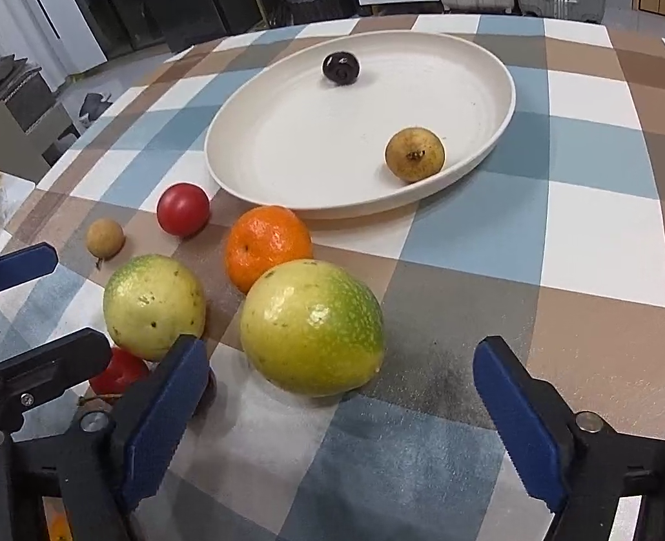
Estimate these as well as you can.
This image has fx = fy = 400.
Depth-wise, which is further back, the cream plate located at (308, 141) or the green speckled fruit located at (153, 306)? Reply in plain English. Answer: Of the cream plate located at (308, 141) and the green speckled fruit located at (153, 306), the one sitting further away is the cream plate.
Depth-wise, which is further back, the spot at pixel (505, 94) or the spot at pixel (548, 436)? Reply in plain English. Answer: Of the spot at pixel (505, 94) and the spot at pixel (548, 436), the one sitting further away is the spot at pixel (505, 94).
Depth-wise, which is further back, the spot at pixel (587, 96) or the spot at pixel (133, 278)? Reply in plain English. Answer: Of the spot at pixel (587, 96) and the spot at pixel (133, 278), the one sitting further away is the spot at pixel (587, 96).
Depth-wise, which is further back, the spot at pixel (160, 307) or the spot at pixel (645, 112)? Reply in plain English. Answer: Of the spot at pixel (160, 307) and the spot at pixel (645, 112), the one sitting further away is the spot at pixel (645, 112).
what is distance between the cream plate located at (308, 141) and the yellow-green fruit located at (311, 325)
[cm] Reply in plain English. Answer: Going straight from the cream plate located at (308, 141) to the yellow-green fruit located at (311, 325) covers 16.3 cm.
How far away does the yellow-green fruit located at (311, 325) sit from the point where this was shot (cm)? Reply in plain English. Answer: The camera sees the yellow-green fruit located at (311, 325) at a depth of 11.9 cm.
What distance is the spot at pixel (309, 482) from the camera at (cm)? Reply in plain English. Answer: The scene depth at the spot at pixel (309, 482) is 13.2 cm.
